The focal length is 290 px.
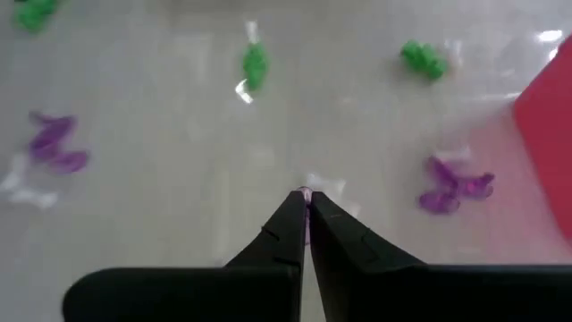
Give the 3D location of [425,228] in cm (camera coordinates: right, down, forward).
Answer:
(8.3, 4.1, 17.0)

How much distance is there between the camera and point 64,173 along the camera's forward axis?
0.605ft

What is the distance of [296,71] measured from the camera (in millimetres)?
217

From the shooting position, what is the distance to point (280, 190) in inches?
7.09

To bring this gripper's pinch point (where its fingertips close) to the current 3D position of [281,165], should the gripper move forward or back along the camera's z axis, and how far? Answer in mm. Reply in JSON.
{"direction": "forward", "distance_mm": 77}

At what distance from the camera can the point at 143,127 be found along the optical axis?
0.198 meters

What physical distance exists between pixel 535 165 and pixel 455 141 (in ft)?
0.161

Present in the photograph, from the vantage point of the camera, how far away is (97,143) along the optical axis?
19.4 centimetres

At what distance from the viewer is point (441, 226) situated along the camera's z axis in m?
0.171

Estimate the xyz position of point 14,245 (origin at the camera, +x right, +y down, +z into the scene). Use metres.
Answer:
(-0.156, 0.050, 0.167)

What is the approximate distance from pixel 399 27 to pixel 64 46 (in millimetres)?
269

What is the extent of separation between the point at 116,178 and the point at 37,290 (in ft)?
0.231

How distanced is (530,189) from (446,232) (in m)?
0.064

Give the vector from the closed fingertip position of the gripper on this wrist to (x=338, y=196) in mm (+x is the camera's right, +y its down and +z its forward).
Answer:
(22, 4, 69)

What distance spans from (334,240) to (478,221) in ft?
0.474

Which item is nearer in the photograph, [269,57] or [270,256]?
[270,256]

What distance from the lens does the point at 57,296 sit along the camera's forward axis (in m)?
0.156

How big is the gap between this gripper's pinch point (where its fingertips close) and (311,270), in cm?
6.8

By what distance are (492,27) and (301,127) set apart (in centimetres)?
18.3

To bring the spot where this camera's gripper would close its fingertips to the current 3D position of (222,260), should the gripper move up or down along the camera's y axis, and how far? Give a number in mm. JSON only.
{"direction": "down", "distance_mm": 39}

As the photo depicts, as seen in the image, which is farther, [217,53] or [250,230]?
[217,53]

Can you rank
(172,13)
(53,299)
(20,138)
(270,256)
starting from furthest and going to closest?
(172,13), (20,138), (53,299), (270,256)

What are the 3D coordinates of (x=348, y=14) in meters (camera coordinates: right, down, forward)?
(0.053, -0.120, 0.241)

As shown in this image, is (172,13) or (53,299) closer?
(53,299)

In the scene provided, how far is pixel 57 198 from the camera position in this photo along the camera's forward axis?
178 millimetres

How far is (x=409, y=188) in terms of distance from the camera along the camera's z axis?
18.0cm

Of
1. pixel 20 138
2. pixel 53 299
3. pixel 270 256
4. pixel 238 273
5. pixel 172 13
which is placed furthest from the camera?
pixel 172 13
